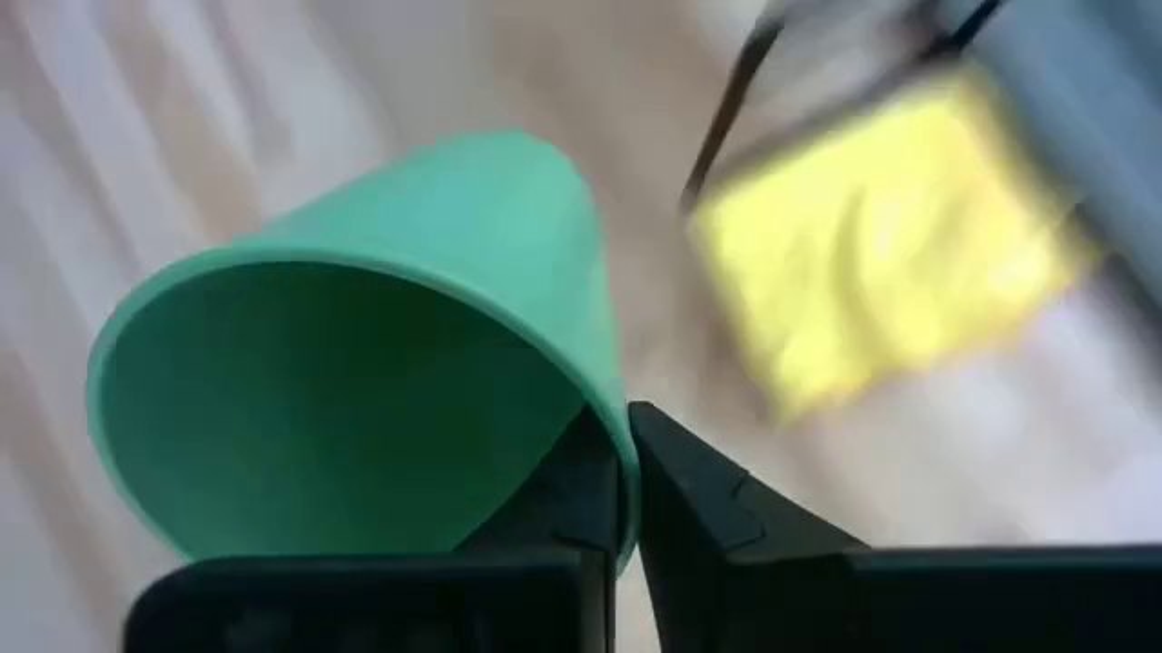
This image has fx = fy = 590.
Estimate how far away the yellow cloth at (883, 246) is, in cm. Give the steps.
Physical span: about 21.2 cm
Edge pixels: (734, 321), (1034, 171)
Apparent span = sqrt((1034 - 734)^2 + (321 - 171)^2) = 335 px
Depth = focal length * physical span / apparent span = 590 * 21.2 / 335 = 37.3 cm
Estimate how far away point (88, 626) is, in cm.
34.8
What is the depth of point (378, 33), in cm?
40.2
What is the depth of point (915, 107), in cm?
36.4
